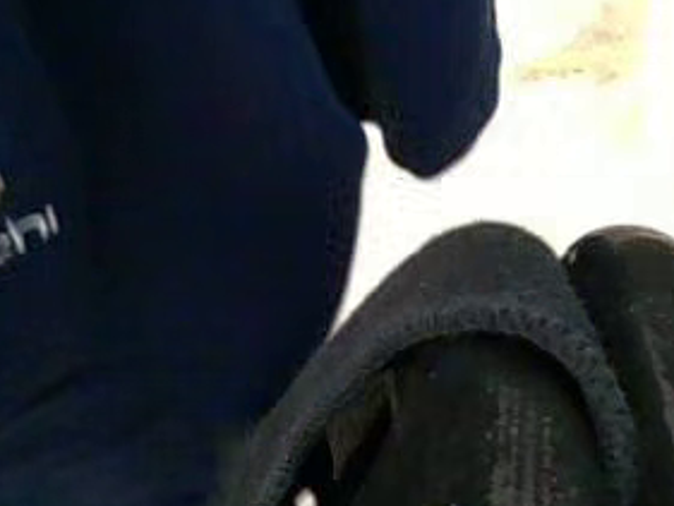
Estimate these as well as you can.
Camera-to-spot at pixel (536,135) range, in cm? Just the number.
84
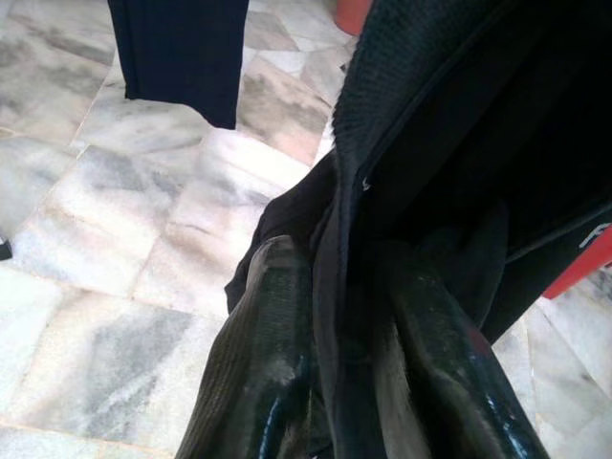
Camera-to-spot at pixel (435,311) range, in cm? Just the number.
6
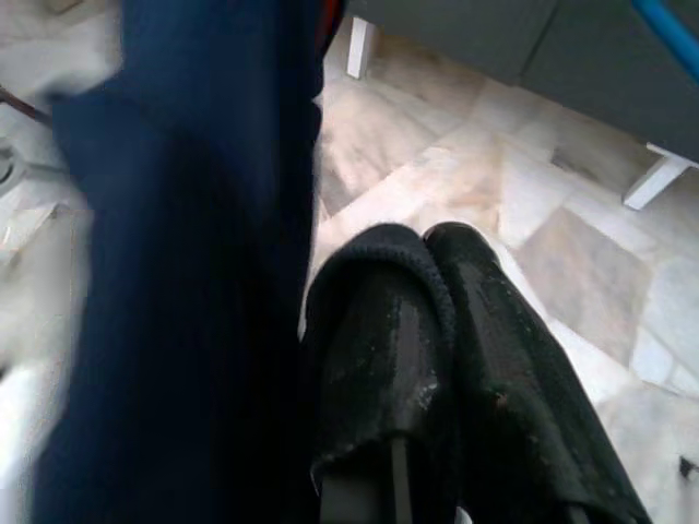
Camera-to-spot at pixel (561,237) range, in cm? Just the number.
96
